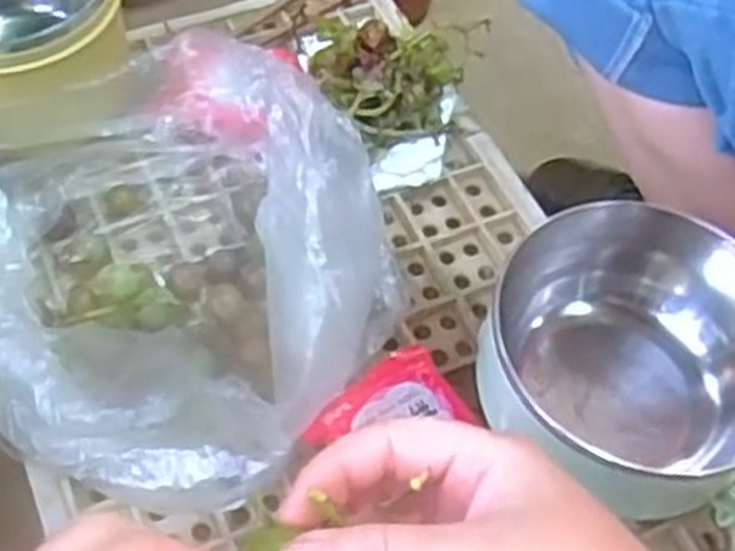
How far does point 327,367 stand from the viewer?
1.472 feet

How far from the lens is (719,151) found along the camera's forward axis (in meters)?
0.611

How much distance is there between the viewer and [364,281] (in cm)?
51.3

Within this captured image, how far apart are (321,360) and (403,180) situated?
242 millimetres

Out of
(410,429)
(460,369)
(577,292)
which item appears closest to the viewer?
(410,429)

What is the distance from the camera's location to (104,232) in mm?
612

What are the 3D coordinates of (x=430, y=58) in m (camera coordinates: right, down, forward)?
(0.042, -0.144, 0.658)

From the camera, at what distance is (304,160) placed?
50.2 centimetres

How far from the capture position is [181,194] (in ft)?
2.099

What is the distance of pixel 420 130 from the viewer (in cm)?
65.9

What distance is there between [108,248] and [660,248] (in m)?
0.325

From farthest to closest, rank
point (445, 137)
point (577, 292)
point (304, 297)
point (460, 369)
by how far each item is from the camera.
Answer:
point (445, 137), point (460, 369), point (577, 292), point (304, 297)

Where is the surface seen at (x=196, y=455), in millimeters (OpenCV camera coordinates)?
(-80, 84, 457)

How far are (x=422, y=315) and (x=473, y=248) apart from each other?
0.064 meters

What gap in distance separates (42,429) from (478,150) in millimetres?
354

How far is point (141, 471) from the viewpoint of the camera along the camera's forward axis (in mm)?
461

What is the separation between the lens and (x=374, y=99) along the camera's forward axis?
0.640 meters

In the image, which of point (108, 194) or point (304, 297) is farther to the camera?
point (108, 194)

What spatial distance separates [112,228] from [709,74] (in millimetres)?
369

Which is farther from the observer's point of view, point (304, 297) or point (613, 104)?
point (613, 104)

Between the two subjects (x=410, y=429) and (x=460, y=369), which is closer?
(x=410, y=429)

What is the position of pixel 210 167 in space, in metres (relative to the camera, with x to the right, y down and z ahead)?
(-0.103, -0.071, 0.646)

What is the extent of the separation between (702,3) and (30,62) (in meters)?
0.388
